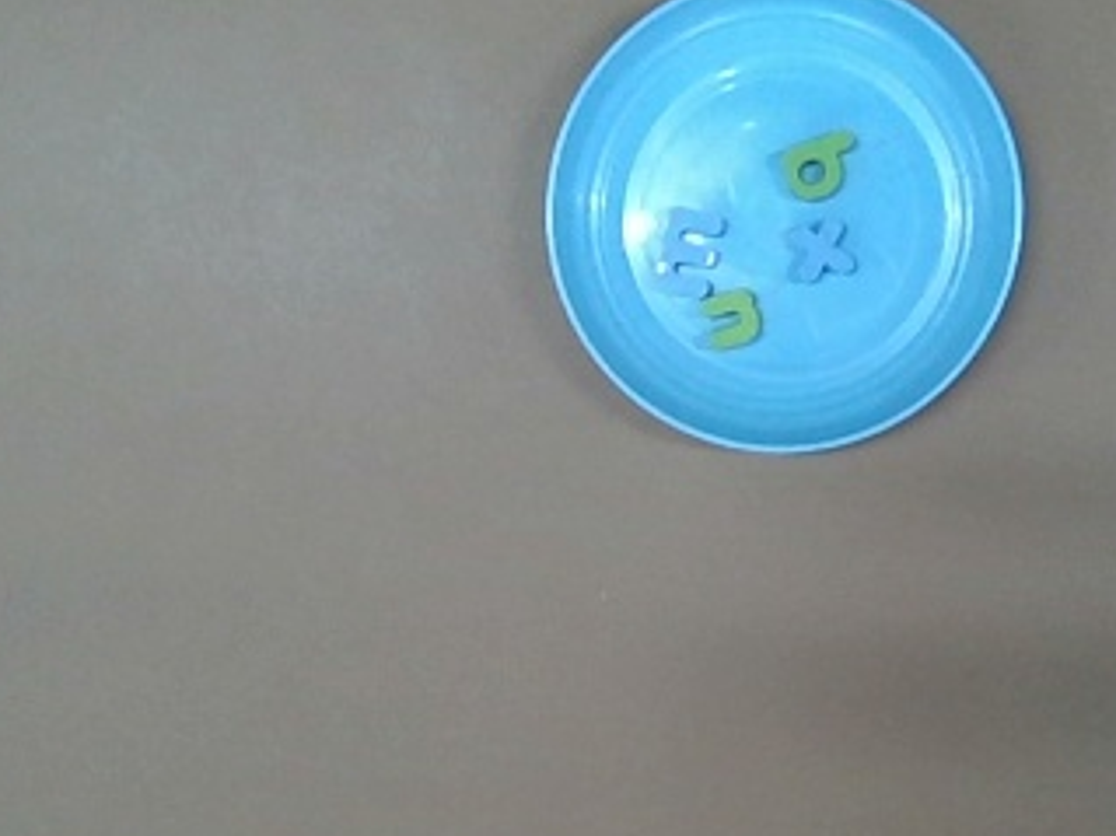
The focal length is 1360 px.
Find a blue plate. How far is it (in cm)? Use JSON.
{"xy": [785, 190], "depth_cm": 58.3}
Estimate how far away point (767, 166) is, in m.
0.58
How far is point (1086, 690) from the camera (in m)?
0.61
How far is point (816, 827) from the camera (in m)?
0.63
